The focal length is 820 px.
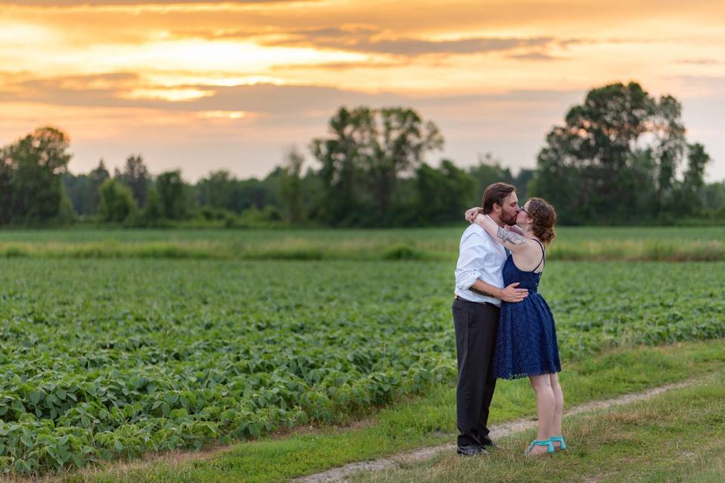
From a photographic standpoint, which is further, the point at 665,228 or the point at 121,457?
the point at 665,228

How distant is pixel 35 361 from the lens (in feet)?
37.8

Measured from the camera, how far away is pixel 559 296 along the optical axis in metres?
22.7

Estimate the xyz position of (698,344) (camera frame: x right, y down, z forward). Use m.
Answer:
(6.13, 1.88, 15.03)

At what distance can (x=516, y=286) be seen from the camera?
7793 mm

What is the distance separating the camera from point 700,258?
134 ft

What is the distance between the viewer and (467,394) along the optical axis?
26.4ft

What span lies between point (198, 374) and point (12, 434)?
10.0 feet

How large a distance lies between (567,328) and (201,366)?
807 centimetres

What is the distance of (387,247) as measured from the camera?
164 feet

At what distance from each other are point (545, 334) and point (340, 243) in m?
44.3

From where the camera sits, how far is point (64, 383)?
9531mm

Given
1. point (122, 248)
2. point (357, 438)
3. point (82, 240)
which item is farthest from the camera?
point (82, 240)

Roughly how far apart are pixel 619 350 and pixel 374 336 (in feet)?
14.0

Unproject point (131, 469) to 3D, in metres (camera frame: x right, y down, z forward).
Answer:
(-2.16, 2.12, 7.69)

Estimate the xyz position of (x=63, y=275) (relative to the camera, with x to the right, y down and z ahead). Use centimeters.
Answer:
(-1159, 133, 3191)

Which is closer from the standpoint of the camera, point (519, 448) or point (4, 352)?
point (519, 448)

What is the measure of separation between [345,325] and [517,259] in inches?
376

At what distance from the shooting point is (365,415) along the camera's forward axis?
10391mm

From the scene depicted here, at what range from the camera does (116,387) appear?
9852 mm

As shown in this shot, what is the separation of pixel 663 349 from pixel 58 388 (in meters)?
10.0

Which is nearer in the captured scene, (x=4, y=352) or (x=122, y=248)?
(x=4, y=352)

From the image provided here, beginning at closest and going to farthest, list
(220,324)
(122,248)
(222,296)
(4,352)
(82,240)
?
1. (4,352)
2. (220,324)
3. (222,296)
4. (122,248)
5. (82,240)
